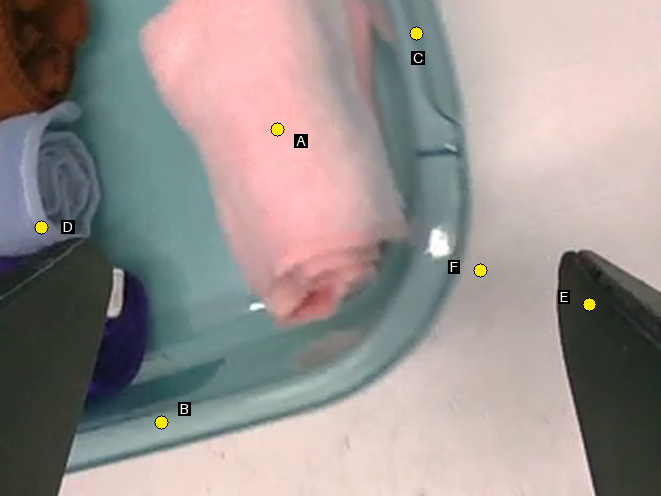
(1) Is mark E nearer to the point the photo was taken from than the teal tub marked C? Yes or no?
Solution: yes
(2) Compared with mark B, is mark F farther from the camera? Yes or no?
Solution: yes
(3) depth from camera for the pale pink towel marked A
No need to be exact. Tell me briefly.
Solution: Around 31 cm.
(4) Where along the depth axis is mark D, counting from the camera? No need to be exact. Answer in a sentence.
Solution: It's roughly 35 cm from the lens.
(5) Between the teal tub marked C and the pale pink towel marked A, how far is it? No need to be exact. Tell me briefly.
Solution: Best guess: 6 cm.
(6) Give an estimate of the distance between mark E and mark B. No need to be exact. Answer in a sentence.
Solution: That's roughly 21 cm.
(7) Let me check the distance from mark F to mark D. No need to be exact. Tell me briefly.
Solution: Straight line: 18 cm.
